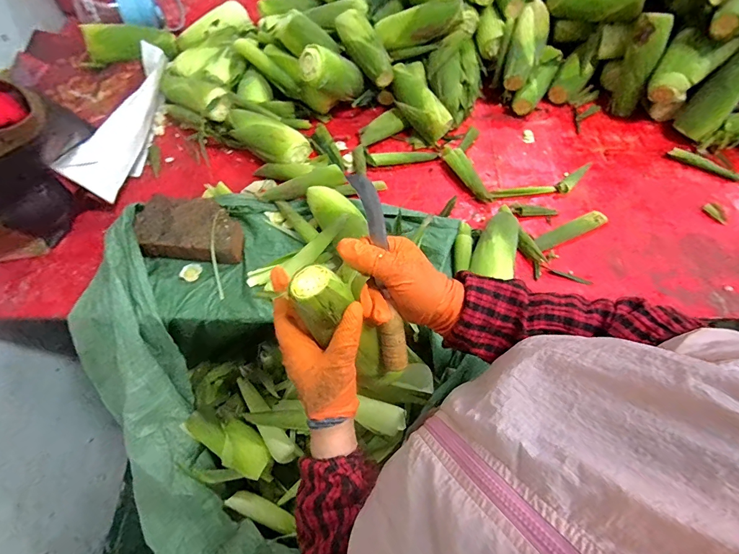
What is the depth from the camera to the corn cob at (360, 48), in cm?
79.8
